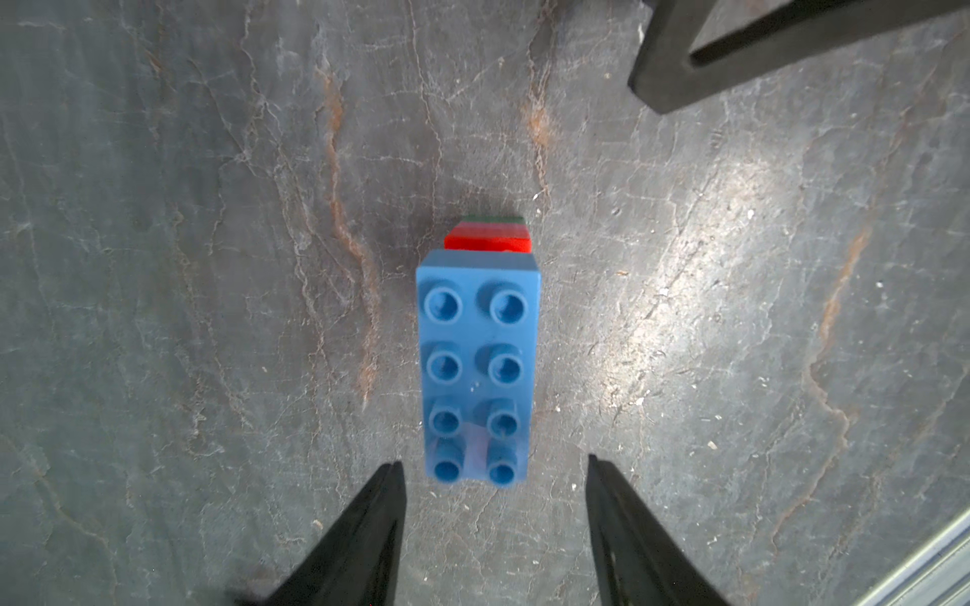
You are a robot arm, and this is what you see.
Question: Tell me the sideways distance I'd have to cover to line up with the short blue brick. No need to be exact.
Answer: 3 mm to the left.

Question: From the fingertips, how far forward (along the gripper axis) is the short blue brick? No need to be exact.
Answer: 15 mm.

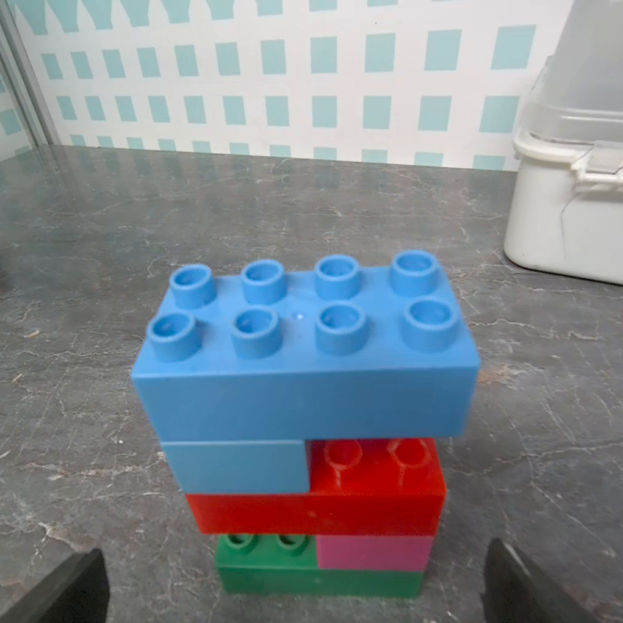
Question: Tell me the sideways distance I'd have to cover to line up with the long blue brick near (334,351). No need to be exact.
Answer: 3 mm to the right.

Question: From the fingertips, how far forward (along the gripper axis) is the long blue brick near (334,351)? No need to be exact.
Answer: 6 mm.

